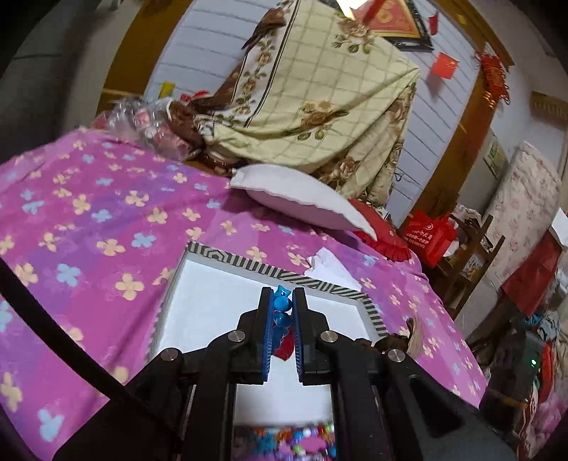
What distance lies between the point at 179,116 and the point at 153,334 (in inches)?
33.35

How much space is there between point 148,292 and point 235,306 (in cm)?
11.7

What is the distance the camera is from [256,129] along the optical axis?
843 mm

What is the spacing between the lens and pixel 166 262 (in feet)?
0.922

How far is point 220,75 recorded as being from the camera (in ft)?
2.704

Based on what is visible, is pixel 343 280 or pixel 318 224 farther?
pixel 318 224

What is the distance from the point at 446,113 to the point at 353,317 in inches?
58.25

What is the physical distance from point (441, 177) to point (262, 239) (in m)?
1.382

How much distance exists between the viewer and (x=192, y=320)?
22.8cm

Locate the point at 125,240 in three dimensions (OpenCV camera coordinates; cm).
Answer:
(-24.0, 0.4, 26.7)

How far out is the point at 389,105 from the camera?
0.800m

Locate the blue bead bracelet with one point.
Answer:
(281, 307)

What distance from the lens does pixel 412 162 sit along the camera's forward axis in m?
1.138

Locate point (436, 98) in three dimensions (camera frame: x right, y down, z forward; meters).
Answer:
(0.968, -0.895, 0.919)

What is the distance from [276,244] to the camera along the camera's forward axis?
468mm

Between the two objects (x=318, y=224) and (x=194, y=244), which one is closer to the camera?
(x=194, y=244)

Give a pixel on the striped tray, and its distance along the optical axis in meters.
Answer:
(227, 259), 0.314 meters

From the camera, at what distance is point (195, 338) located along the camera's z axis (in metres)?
0.210

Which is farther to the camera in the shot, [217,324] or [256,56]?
[256,56]
